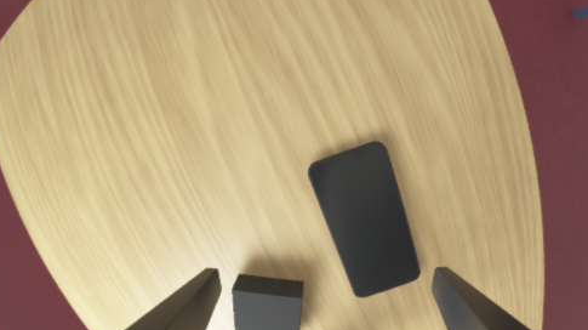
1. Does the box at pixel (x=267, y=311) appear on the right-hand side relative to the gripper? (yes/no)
no
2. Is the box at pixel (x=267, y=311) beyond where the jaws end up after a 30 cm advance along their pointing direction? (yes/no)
no
